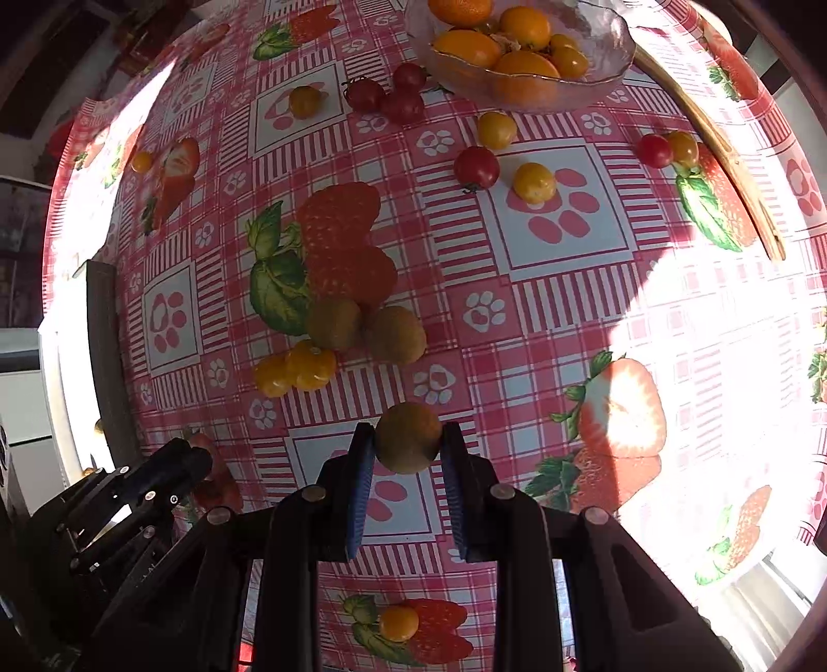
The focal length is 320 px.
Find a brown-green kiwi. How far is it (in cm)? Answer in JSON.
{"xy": [409, 438], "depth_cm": 10.5}
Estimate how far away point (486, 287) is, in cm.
13.7
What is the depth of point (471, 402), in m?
0.140
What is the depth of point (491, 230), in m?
0.136
